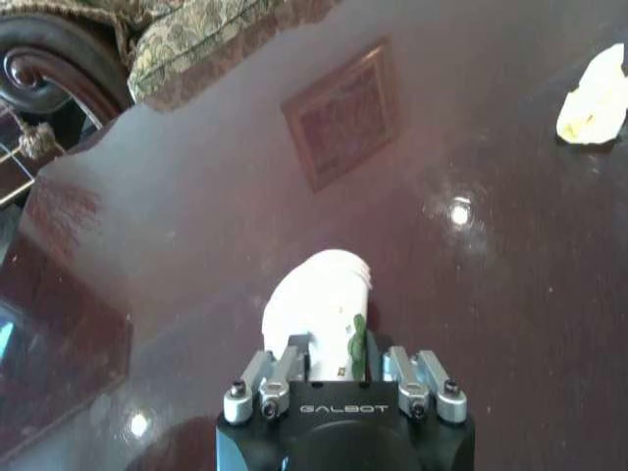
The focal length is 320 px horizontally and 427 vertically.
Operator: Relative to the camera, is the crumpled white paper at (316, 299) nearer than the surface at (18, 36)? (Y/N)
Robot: Y
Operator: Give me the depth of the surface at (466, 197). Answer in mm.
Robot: 284 mm
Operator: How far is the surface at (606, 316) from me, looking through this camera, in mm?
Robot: 208 mm
